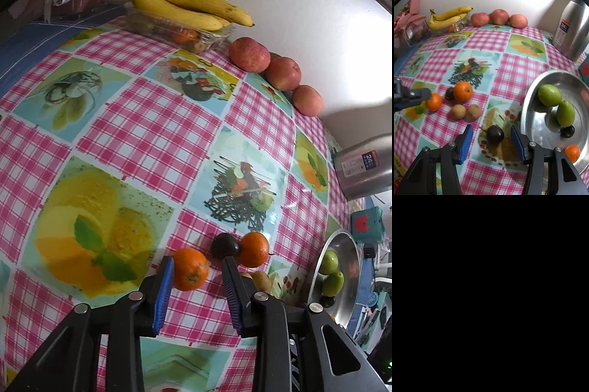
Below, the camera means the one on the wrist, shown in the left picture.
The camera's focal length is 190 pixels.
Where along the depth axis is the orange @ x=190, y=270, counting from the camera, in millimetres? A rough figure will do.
120 mm
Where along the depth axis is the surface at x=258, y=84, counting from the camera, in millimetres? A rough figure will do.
291 mm
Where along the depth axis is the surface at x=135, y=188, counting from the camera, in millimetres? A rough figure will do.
163 mm
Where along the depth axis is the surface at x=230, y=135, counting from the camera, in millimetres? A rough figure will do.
224 mm
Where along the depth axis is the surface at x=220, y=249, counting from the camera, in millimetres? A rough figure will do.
163 mm
